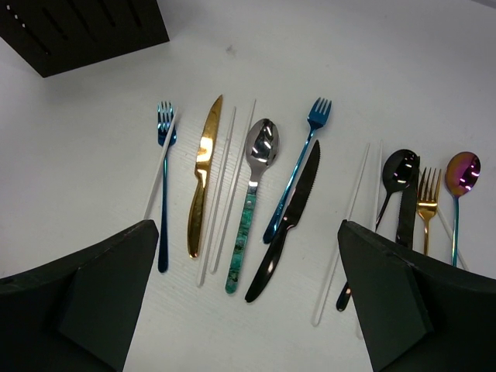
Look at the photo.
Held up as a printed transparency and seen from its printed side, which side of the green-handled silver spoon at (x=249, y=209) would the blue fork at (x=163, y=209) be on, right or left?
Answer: left
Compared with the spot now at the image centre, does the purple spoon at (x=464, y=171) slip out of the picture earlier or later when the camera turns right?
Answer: later
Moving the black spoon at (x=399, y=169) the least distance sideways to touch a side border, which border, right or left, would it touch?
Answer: right
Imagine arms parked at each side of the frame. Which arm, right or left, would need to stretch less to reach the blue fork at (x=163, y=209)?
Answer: left
